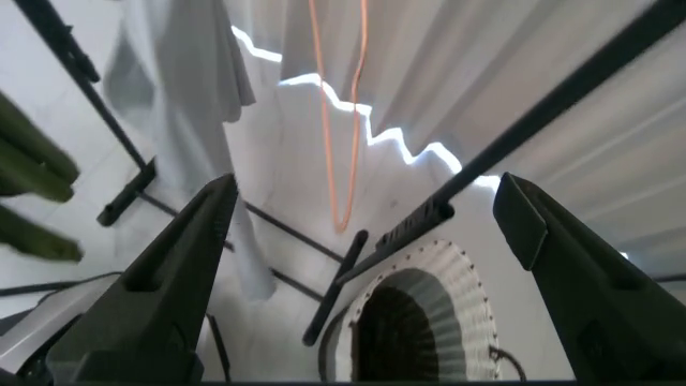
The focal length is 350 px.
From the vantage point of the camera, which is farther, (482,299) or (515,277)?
(515,277)

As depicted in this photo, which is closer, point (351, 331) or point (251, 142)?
point (351, 331)

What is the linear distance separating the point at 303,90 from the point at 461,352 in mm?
1052

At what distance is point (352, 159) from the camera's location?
1.308 metres

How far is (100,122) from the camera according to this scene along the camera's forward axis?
118.6cm

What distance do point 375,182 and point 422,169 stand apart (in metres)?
0.203

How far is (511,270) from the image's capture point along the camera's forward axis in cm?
129.8

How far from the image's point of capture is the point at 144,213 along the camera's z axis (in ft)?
3.627

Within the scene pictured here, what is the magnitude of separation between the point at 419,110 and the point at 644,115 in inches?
23.62

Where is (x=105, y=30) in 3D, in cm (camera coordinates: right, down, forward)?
(-89.6, -62.3, 131.4)

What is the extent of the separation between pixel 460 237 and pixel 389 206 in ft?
0.942

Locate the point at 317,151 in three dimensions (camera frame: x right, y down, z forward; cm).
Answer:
(-8.3, -15.5, 129.2)

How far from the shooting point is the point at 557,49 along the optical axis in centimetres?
83.4

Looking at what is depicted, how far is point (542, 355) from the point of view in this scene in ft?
3.978

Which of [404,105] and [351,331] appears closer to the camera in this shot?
[351,331]

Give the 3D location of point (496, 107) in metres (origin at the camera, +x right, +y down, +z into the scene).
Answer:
(0.477, -0.262, 1.058)

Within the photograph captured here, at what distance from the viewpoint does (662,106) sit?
2.683 feet

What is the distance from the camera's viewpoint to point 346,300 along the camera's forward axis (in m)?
1.122

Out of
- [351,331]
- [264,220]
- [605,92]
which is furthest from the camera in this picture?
[264,220]

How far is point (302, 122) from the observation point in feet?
4.352

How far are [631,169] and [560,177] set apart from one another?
190 mm

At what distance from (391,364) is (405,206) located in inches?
20.79

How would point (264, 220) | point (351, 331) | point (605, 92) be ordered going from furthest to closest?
point (264, 220), point (605, 92), point (351, 331)
